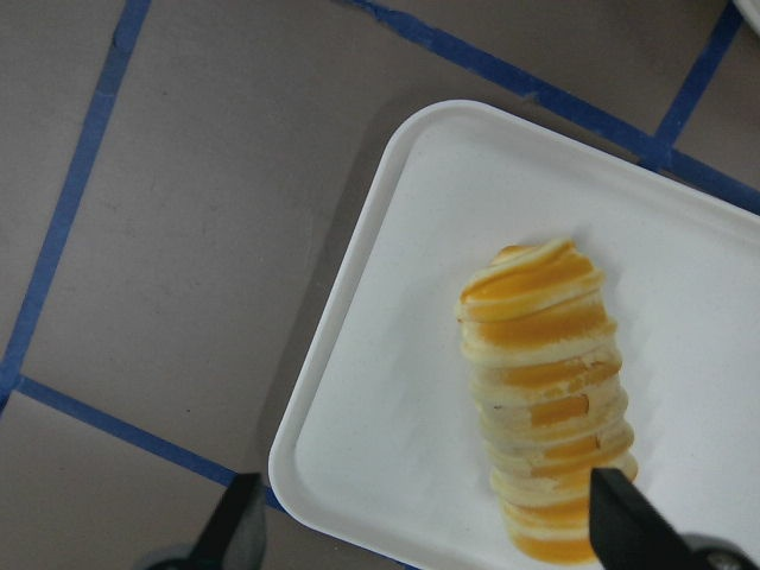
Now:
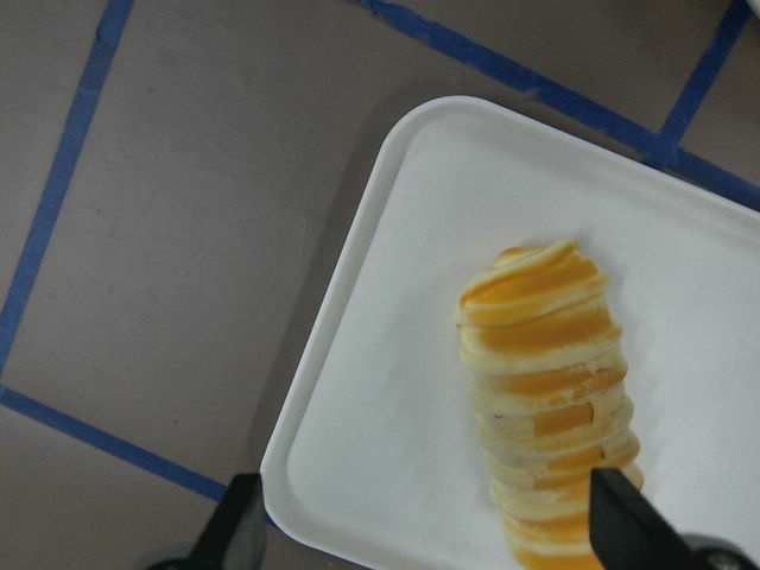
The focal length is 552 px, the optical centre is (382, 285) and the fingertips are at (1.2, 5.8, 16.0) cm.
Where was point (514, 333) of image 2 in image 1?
[512, 328]
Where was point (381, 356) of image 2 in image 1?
[385, 349]
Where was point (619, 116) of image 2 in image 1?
[615, 119]
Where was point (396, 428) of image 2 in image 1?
[399, 418]
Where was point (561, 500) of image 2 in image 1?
[557, 487]
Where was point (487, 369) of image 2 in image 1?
[486, 362]
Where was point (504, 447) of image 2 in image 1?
[502, 436]
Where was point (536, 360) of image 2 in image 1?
[533, 353]
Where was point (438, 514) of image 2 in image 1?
[440, 501]
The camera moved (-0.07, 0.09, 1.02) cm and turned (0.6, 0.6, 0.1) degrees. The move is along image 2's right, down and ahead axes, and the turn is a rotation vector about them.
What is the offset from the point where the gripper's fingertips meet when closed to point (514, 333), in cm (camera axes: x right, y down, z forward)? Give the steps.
Match in image 1: (512, 328)
Lens distortion: small
With the camera's turn undone = (512, 328) rotated by (-0.6, -0.6, -0.1) degrees = (506, 333)
Shift in x = 506 − 514 = -8 px, too small to triangulate
Depth by eye ≈ 21.7 cm
Right of the camera = (x − centre x) × depth / focal length = (514 − 382) × 21.7 / 552 = 5.2 cm
Down from the camera = (y − centre y) × depth / focal length = (333 − 285) × 21.7 / 552 = 1.9 cm
Offset = (right, down, depth) − fingertips = (5.2, 1.9, 21.7) − (1.2, 5.8, 16.0) = (4.0, -3.9, 5.7) cm
Between the fingers? no
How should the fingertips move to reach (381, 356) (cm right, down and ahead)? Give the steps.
Match in image 1: (385, 349)
Lens distortion: small
With the camera's turn undone = (385, 349) rotated by (-0.6, -0.6, -0.1) degrees = (379, 355)
Shift in x = 379 − 381 = -2 px, too small to triangulate
Depth by eye ≈ 25.9 cm
Right of the camera = (x − centre x) × depth / focal length = (381 − 382) × 25.9 / 552 = 0.0 cm
Down from the camera = (y − centre y) × depth / focal length = (356 − 285) × 25.9 / 552 = 3.3 cm
Offset = (right, down, depth) − fingertips = (0.0, 3.3, 25.9) − (1.2, 5.8, 16.0) = (-1.2, -2.5, 9.9) cm
Between the fingers? no
